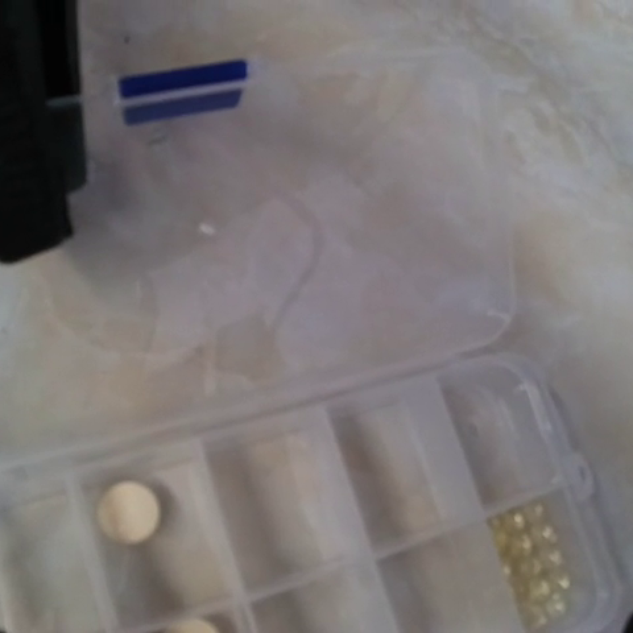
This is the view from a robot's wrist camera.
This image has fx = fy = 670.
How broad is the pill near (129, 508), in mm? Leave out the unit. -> 13
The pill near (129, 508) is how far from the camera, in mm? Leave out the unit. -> 135
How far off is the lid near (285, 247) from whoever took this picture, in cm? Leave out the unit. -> 16.6
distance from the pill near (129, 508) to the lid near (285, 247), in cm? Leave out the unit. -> 7.2
